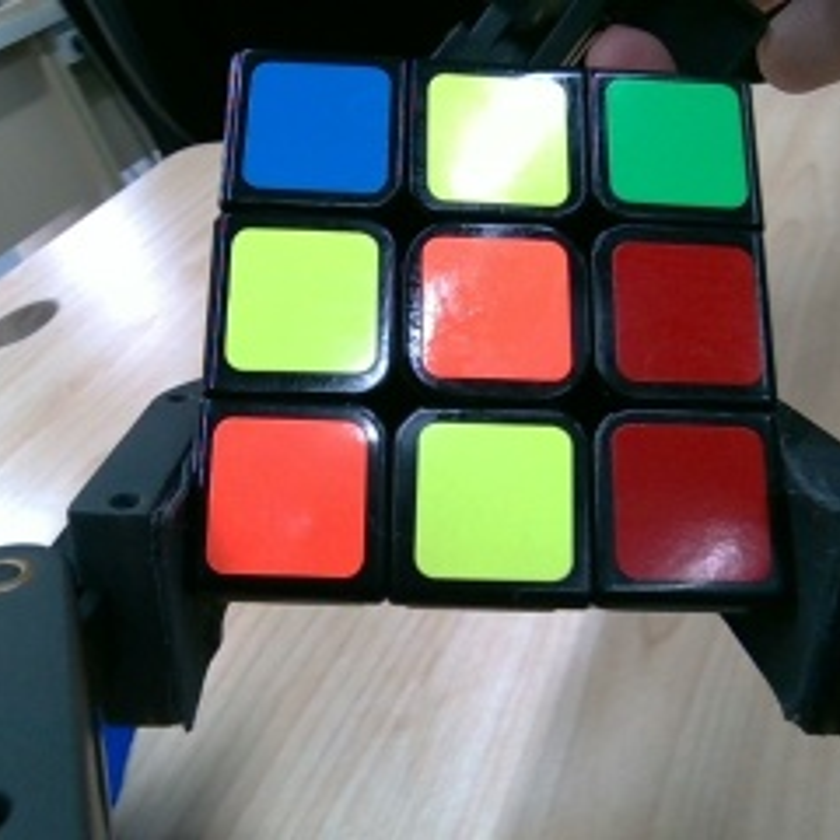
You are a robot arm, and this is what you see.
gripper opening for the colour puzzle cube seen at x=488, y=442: 6 centimeters
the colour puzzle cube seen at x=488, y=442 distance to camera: 8 centimeters
